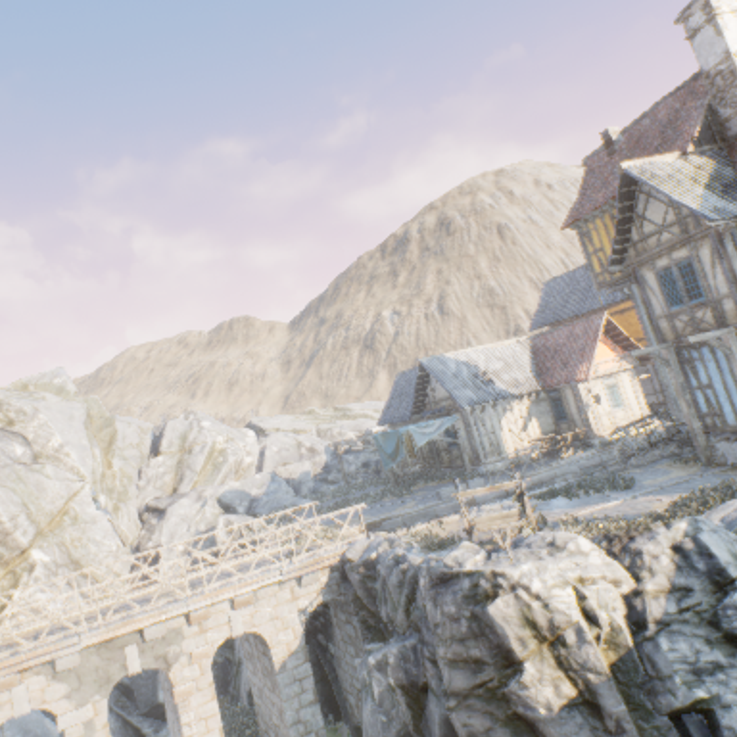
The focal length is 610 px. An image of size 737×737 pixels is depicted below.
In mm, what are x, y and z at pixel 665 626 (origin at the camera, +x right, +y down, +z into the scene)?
(5411, 4774, 12773)

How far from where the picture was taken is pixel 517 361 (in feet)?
117

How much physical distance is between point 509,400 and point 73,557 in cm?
2465

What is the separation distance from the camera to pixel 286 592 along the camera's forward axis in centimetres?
1975

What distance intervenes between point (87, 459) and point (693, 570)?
1292 inches

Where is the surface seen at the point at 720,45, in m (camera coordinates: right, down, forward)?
(11.23, -10.56, 20.85)

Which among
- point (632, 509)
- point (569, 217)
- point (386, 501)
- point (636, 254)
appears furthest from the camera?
point (386, 501)

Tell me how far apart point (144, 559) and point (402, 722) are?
2182 centimetres

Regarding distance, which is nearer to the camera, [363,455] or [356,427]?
[363,455]

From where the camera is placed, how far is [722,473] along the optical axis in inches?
794

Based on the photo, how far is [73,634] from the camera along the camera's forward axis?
55.4 feet

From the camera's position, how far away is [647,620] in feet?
42.2

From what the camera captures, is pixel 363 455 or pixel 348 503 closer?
pixel 348 503

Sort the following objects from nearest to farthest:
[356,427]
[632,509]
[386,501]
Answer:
[632,509] → [386,501] → [356,427]

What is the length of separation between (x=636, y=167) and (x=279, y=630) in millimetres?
18609

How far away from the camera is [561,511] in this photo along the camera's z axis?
1978cm

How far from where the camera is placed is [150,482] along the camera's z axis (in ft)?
125

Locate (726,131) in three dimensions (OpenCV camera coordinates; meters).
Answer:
(11.67, -7.95, 21.58)

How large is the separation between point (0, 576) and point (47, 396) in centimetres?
1258

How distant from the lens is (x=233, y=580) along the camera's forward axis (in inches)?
765

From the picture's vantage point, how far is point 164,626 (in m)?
17.7

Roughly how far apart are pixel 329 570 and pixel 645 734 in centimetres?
1018

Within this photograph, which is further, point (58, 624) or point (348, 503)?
point (348, 503)
